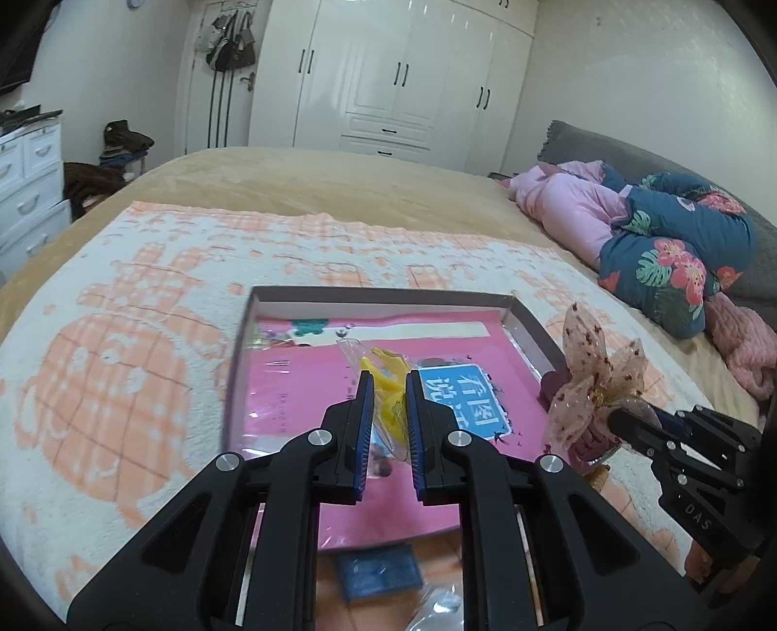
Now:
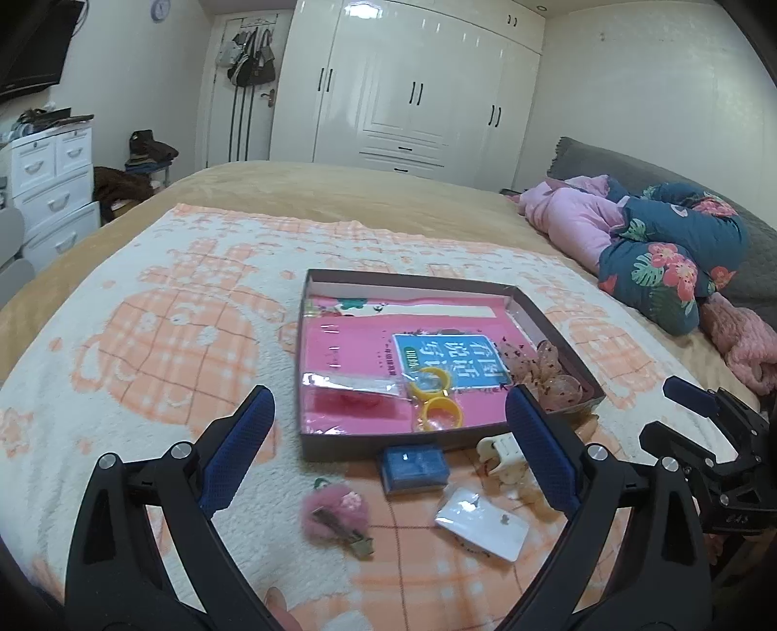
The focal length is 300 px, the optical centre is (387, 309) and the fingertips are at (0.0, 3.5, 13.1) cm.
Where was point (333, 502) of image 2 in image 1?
out of view
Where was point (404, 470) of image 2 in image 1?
[364, 586]
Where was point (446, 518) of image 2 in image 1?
[417, 629]
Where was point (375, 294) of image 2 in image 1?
[339, 313]
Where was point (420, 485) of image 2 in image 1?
[386, 594]
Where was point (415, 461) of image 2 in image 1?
[379, 572]
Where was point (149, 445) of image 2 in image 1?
[83, 523]
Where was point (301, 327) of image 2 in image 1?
[237, 368]
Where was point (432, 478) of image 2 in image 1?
[400, 589]
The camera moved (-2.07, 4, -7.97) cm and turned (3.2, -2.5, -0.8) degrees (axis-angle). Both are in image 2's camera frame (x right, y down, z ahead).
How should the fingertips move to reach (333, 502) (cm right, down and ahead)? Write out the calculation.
In image 1: out of view, so can't triangulate
Depth by eye ≈ 13.8 cm
Right of the camera ≈ -3.0 cm
Down from the camera ≈ 10.6 cm
From the fingertips = (right, down, depth) - fingertips = (-3.0, 10.6, 13.8) - (0.0, 3.5, 13.1) = (-3.0, 7.1, 0.7) cm
Between the fingers? no
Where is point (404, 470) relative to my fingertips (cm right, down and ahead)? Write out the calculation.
In image 1: (364, 586)
Lens distortion: too large to triangulate
Depth by eye ≈ 17.4 cm
Right of the camera ≈ 1.1 cm
Down from the camera ≈ 10.5 cm
From the fingertips = (right, down, depth) - fingertips = (1.1, 10.5, 17.4) - (0.0, 3.5, 13.1) = (1.1, 7.0, 4.3) cm
Between the fingers? no
